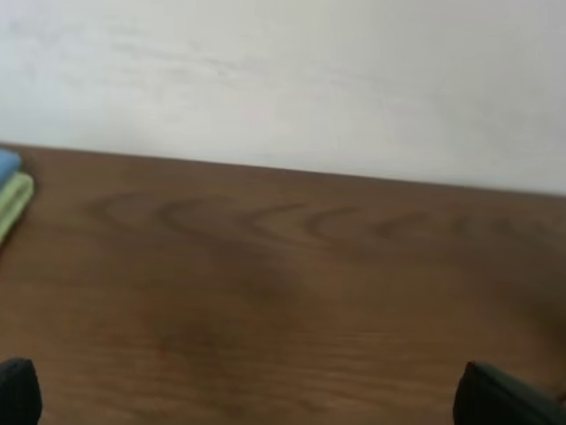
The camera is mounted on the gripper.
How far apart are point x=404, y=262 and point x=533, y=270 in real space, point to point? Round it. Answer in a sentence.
The distance from point x=404, y=262 to point x=533, y=270 is 22 centimetres.
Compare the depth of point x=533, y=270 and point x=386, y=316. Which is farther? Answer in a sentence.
Of point x=533, y=270 and point x=386, y=316, the camera is farther from point x=533, y=270.
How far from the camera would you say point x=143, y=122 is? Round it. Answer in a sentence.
As far as I can tell, point x=143, y=122 is 61 centimetres from the camera.
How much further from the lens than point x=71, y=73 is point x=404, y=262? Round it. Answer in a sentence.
The distance from the camera to point x=404, y=262 exceeds that to point x=71, y=73 by 10 centimetres.
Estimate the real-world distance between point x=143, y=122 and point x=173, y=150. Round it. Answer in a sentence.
Going straight from point x=143, y=122 to point x=173, y=150 covers 6 centimetres.
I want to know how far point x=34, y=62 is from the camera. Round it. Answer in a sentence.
Along the camera's viewing axis, point x=34, y=62 is 53 centimetres out.
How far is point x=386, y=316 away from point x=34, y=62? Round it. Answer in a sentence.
A straight line from point x=386, y=316 to point x=34, y=62 would be 54 centimetres long.
